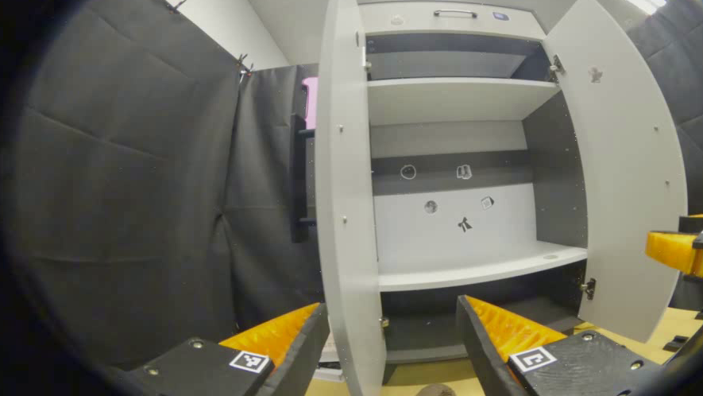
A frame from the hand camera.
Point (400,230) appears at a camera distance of 73 cm.
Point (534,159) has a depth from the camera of 63 cm.
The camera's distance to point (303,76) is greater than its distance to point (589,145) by 93 cm.
